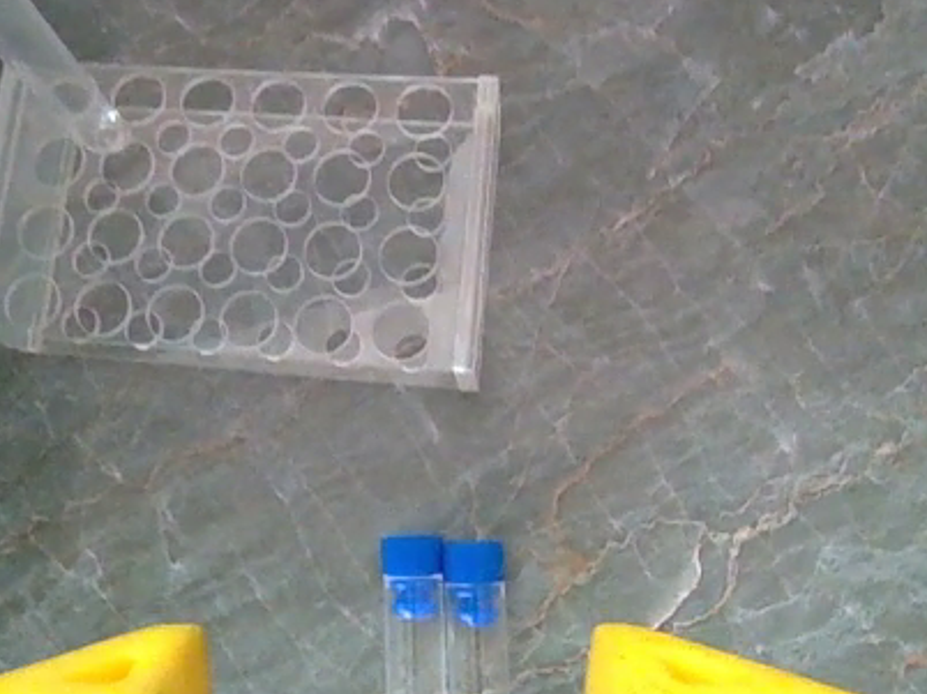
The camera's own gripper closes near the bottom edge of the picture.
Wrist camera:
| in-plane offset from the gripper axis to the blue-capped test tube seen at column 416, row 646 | Right by 0.5 centimeters, down by 10.4 centimeters |
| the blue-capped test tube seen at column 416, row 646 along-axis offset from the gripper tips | 10.5 centimeters |
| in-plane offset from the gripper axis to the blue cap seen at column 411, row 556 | Right by 0.3 centimeters, down by 7.8 centimeters |
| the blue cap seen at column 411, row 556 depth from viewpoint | 22.7 centimeters |
